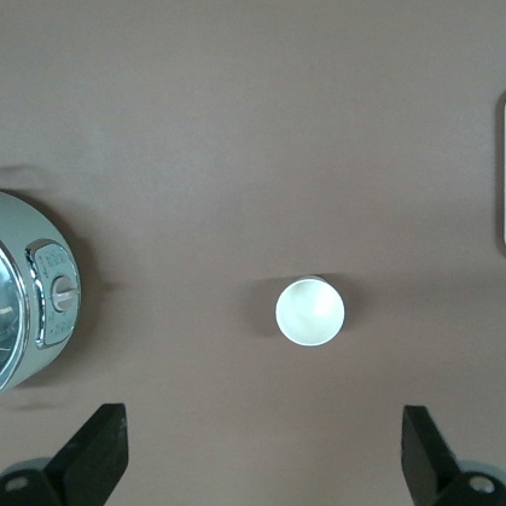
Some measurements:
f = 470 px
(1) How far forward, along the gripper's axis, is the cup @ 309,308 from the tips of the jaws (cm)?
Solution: 40 cm.
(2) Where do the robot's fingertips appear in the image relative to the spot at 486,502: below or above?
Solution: Above.
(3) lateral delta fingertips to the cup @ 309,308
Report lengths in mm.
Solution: Right by 29 mm.
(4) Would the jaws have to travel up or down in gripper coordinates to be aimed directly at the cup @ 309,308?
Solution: Down.
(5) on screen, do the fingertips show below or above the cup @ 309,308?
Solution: Below.
